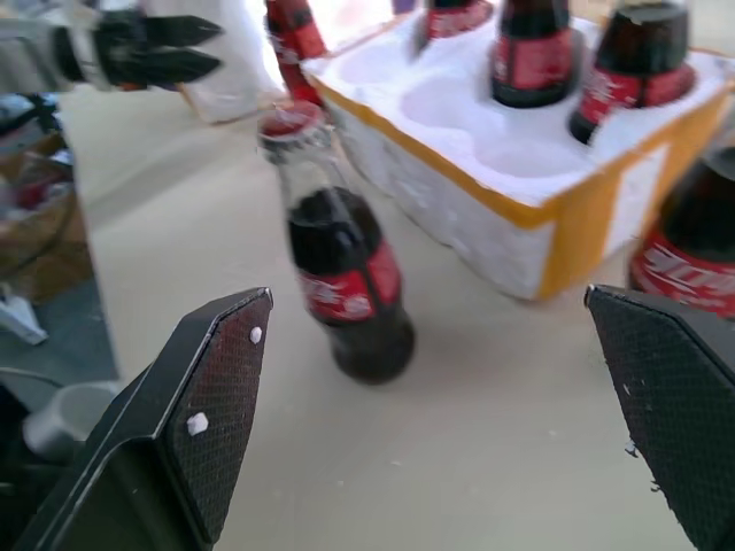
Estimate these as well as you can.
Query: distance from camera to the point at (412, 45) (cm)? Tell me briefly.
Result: Roughly 36.9 cm from the viewpoint.
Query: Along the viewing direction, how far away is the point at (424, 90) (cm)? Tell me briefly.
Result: I'd estimate 32.4 cm.
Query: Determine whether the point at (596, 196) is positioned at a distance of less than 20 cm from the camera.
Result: no
